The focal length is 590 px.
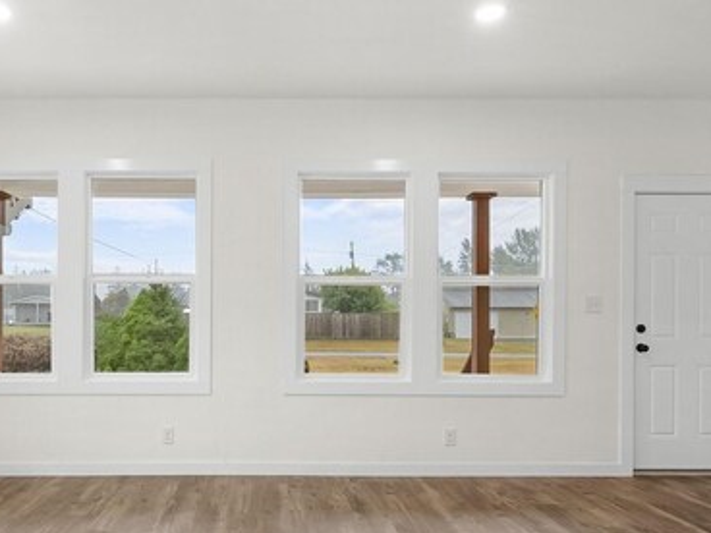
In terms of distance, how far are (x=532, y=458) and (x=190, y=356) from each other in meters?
2.66

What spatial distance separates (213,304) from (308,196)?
112cm

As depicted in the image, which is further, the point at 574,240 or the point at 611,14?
the point at 574,240

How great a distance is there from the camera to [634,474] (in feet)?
15.3

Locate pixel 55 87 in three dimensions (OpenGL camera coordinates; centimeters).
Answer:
(-213, 127, -399)

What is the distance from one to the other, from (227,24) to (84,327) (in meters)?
2.35

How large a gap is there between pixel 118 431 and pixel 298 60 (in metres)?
2.86

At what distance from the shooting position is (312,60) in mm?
3811

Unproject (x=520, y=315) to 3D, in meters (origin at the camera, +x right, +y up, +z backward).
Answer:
(1.23, -0.40, -4.81)

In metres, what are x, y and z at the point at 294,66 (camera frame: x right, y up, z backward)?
(-0.42, 1.27, -3.88)

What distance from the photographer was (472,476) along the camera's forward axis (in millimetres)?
4423

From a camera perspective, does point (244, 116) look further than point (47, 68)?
Yes

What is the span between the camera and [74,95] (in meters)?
4.16

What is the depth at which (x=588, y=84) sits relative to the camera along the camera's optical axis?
4528 mm

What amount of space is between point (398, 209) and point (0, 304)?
3152 mm

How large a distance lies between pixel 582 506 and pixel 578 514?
18cm

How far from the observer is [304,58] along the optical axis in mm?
3775

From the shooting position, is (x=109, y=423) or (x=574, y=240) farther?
(x=574, y=240)

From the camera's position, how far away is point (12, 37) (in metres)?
3.25

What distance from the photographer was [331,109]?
4538mm

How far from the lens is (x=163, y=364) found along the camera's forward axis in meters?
4.28
